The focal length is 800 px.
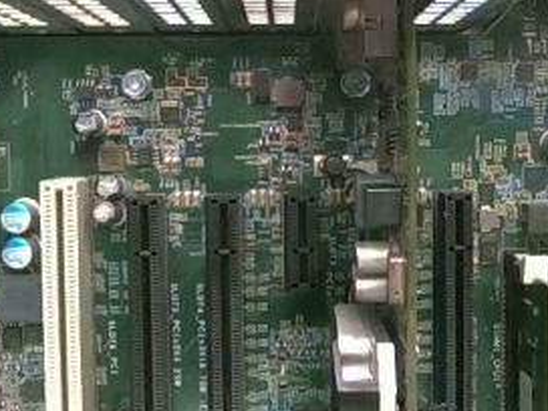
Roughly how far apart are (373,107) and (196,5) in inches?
2.56

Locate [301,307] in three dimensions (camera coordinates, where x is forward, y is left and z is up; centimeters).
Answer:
(21.7, -0.8, -2.7)

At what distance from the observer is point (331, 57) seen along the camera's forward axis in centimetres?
21.2

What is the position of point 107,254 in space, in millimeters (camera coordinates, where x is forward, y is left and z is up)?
(216, 44, -13)

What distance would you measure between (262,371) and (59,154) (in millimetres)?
80

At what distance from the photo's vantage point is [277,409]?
8.61 inches

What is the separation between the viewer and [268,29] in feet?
0.677

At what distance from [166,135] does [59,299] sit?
0.164ft

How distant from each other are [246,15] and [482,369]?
0.115 metres

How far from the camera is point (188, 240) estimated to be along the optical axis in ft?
0.709

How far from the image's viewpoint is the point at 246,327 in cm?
21.8

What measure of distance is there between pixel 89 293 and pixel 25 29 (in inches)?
2.76

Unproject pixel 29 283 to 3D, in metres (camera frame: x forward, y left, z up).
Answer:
(0.214, 0.064, -0.020)

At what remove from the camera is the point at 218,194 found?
8.45 inches

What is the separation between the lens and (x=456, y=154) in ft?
0.700

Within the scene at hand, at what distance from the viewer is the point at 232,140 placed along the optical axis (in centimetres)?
21.4

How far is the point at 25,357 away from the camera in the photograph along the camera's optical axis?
0.219 m

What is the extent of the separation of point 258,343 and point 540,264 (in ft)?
0.254
